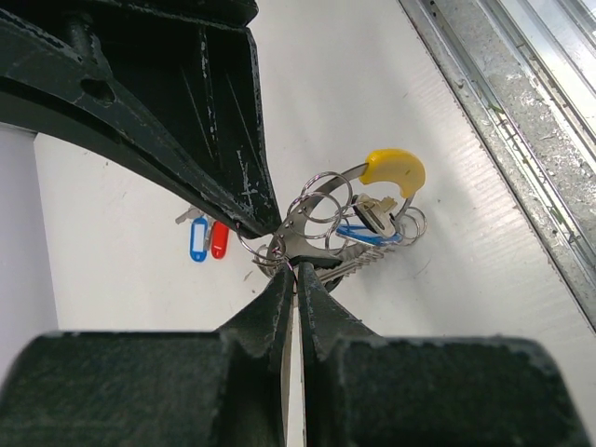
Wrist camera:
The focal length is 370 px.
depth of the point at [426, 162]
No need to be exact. about 26 centimetres
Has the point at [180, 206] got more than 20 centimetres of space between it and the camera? yes
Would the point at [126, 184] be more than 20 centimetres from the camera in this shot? yes
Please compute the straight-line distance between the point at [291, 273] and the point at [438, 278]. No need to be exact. about 15 centimetres
